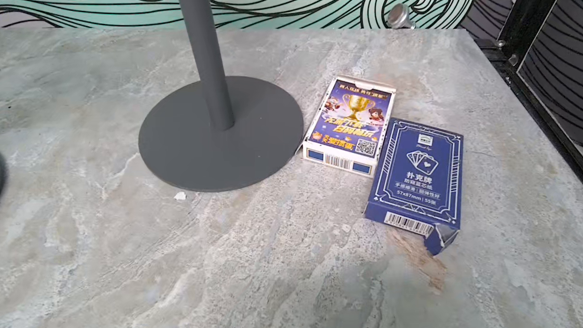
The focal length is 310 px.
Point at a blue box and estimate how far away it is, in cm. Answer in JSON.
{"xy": [417, 180], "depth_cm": 22.8}
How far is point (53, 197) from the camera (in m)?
0.223
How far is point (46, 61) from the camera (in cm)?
33.2
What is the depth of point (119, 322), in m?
0.172
